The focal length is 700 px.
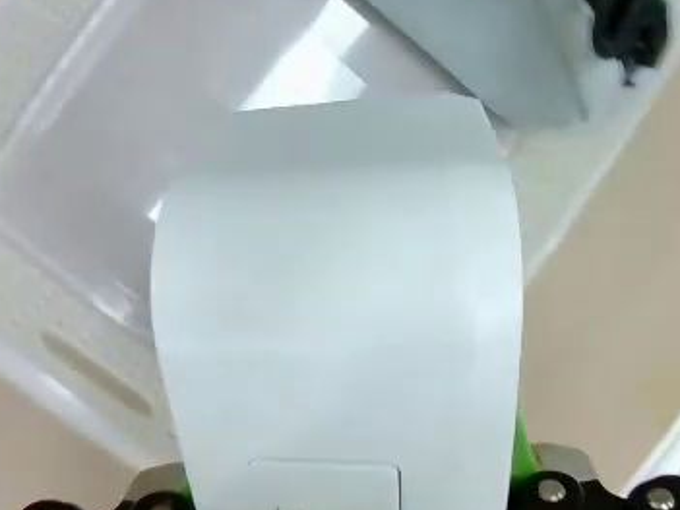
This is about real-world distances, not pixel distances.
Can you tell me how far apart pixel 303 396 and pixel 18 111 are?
0.254 m

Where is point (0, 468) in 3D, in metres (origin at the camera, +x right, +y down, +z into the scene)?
(-0.169, 0.108, 0.313)

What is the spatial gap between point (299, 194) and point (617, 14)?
176mm

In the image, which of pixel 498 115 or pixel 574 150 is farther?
pixel 498 115

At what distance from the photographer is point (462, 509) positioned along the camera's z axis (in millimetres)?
93

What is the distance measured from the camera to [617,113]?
25.6cm

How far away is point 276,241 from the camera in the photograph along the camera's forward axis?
0.273ft

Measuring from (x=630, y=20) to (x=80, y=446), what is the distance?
30.1 centimetres

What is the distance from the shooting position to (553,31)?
0.747 ft

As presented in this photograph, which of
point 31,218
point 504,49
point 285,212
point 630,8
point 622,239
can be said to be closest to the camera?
point 285,212

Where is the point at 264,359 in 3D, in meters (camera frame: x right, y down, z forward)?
(-0.009, 0.013, 0.084)

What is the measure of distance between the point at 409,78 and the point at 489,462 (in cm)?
24.9

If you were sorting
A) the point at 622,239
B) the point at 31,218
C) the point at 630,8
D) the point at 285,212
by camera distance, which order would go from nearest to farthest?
the point at 285,212
the point at 630,8
the point at 31,218
the point at 622,239

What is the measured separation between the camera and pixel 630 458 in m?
0.360

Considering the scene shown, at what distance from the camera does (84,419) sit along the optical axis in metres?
0.315

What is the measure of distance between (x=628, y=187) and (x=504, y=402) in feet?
0.938

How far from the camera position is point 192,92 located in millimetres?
300

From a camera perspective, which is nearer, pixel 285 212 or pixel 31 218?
pixel 285 212

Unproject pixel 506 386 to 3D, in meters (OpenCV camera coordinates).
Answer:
(0.021, 0.017, 0.085)

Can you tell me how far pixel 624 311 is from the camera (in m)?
0.346

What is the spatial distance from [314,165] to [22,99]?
0.240 metres

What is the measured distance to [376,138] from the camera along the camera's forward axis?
95mm

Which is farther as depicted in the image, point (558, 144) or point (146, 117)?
point (146, 117)
